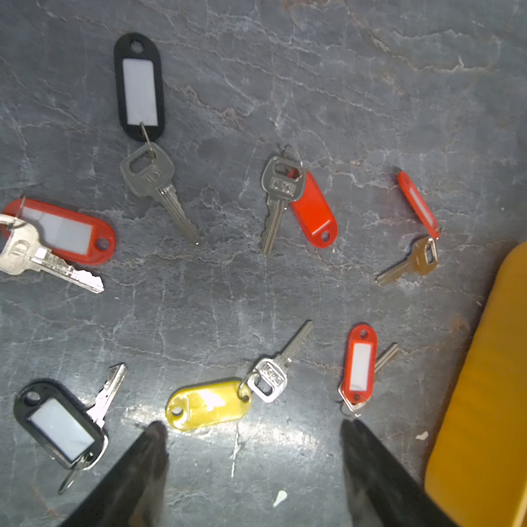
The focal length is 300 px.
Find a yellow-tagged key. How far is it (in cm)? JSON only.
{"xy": [205, 405], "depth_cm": 16.8}
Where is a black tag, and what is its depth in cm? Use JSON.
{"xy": [135, 48], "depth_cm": 14.8}
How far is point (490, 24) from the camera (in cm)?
21.3
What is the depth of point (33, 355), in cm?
14.4
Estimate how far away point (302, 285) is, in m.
0.184
